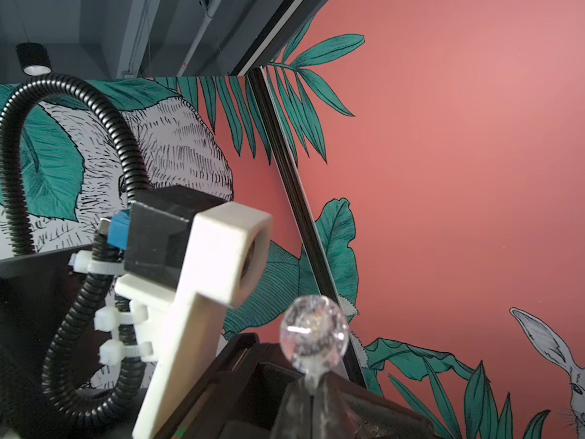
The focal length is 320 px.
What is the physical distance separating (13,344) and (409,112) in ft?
2.046

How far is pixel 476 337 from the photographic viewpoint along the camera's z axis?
617 millimetres

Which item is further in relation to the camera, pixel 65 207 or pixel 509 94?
pixel 65 207

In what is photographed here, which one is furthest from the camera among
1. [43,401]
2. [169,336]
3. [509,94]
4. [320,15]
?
[320,15]

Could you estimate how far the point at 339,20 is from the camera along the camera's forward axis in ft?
2.208

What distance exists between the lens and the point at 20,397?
0.142 m

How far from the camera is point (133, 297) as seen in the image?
11.8cm

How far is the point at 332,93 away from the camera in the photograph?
73.8cm

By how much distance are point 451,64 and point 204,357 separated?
0.574 meters

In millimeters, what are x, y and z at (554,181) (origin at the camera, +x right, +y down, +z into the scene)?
(386, -53, 457)

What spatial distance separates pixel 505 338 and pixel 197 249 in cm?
65.4

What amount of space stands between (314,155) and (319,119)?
8.8 centimetres

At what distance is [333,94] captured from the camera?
2.416 feet

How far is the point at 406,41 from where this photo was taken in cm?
57.4

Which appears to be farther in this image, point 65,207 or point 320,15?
point 320,15

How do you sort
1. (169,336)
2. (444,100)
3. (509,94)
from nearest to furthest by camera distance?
(169,336) < (509,94) < (444,100)

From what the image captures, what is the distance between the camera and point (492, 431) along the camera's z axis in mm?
639

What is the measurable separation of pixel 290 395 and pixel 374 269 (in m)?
0.726

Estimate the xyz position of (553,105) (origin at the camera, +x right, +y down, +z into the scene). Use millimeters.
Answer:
(368, -150, 435)

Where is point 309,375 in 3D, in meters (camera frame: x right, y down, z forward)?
(0.004, 0.035, 0.079)

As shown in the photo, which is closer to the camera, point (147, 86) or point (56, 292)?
point (56, 292)

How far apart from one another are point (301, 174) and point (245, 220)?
78.9 centimetres

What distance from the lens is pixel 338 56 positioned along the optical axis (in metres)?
0.697
